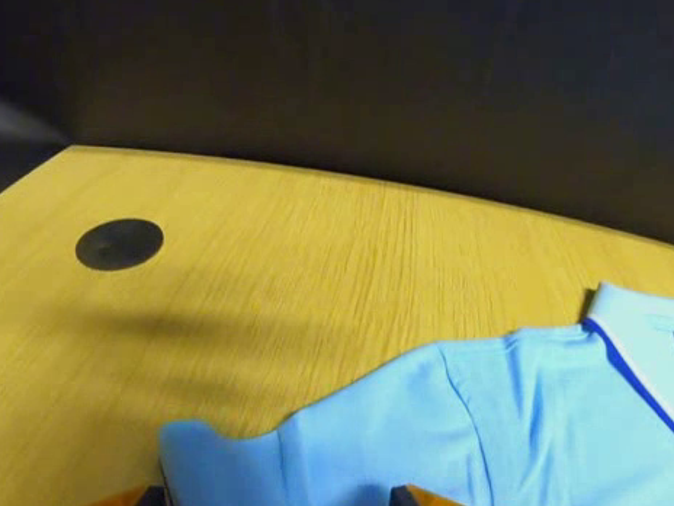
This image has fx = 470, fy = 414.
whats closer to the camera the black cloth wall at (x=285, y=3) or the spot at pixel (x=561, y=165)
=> the black cloth wall at (x=285, y=3)
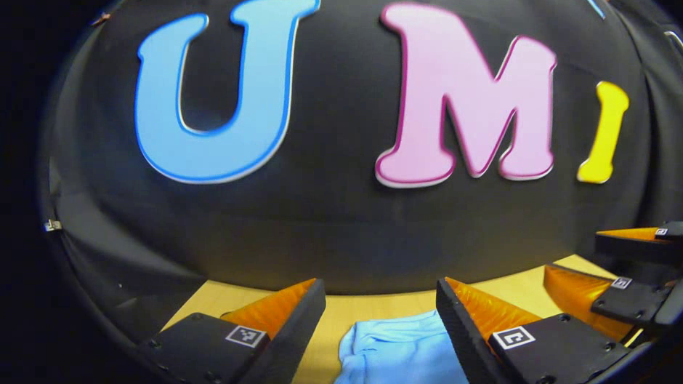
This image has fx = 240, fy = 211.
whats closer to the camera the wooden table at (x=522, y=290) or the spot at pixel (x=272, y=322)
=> the spot at pixel (x=272, y=322)
